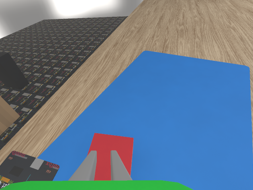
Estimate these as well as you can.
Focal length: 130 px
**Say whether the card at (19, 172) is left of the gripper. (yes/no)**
yes

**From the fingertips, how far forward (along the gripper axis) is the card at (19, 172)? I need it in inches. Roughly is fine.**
2 in more.

